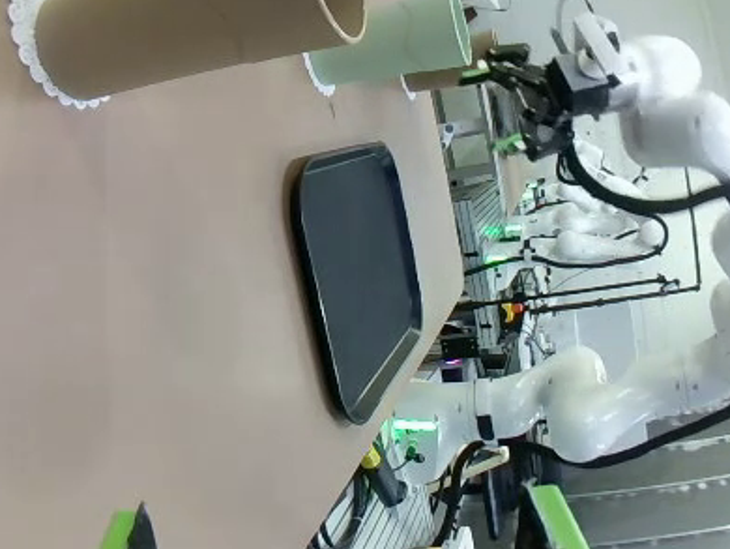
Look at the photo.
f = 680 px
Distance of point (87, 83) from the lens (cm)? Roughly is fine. 32
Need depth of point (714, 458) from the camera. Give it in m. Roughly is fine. 4.36
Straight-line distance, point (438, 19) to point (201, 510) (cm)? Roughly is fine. 50
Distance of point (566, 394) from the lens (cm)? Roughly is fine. 107
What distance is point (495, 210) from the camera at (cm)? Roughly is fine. 287
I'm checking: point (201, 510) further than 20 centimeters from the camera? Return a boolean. True
